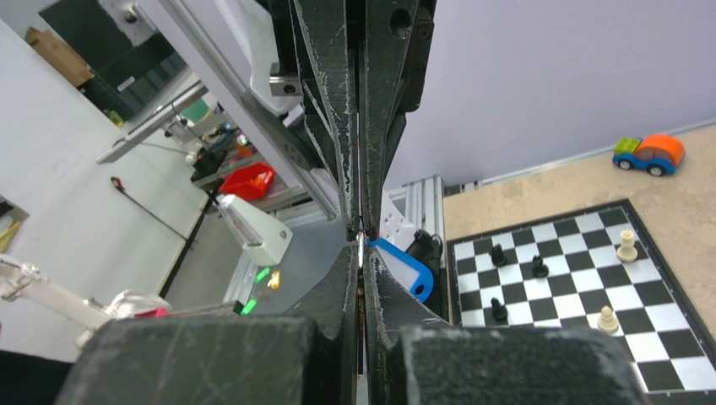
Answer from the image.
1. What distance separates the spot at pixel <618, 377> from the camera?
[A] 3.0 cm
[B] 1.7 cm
[A]
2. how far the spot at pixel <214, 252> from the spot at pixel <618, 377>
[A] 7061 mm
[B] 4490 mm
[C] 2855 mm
[C]
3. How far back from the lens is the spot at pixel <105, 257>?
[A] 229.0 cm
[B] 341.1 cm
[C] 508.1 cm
[A]
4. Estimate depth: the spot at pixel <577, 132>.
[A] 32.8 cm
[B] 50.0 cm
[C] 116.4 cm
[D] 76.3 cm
[D]
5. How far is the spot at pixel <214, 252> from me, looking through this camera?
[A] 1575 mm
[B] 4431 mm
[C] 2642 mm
[C]
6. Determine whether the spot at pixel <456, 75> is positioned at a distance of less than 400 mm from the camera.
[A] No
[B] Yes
[A]
